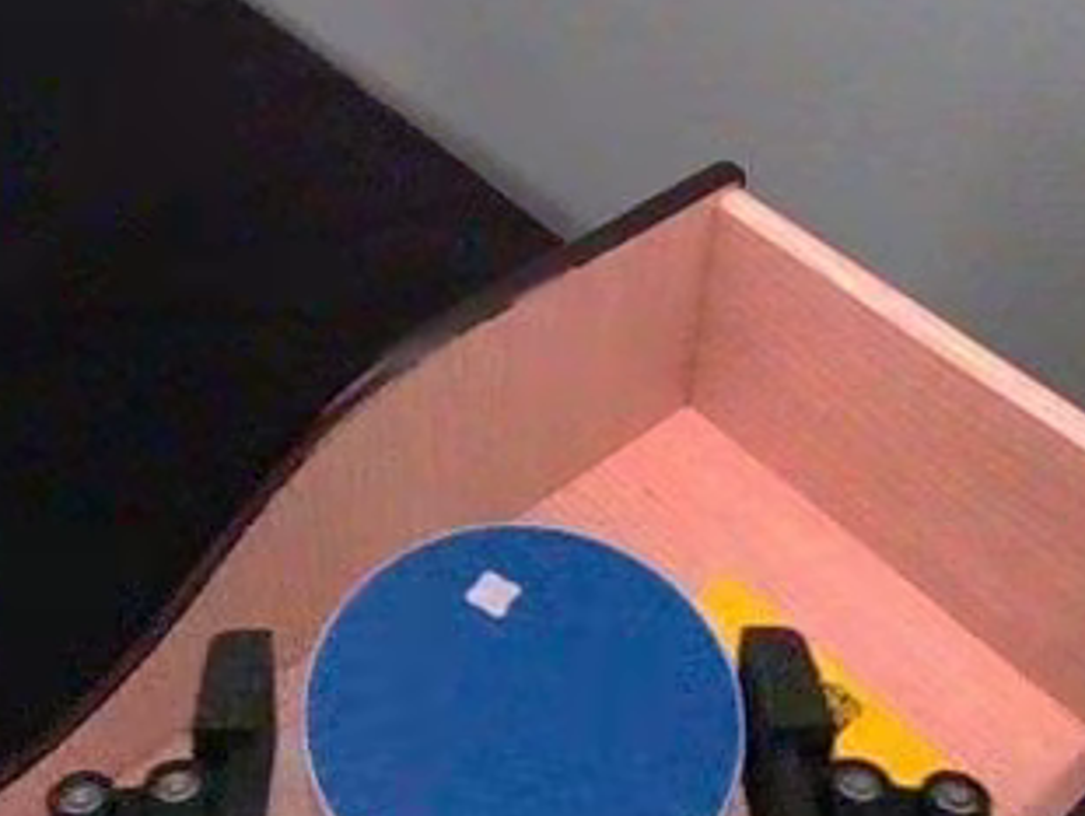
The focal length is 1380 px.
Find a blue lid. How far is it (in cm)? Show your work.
Pixel: (526, 719)
Edges: (306, 723), (740, 723)
Apparent span = 740 - 306 = 434 px
Actual span ≈ 4.5 cm
Distance from the camera = focal length * actual span / apparent span = 1380 * 4.5 / 434 = 14.3 cm
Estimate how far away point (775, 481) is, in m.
0.262
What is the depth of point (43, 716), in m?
0.322
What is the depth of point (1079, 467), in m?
0.200
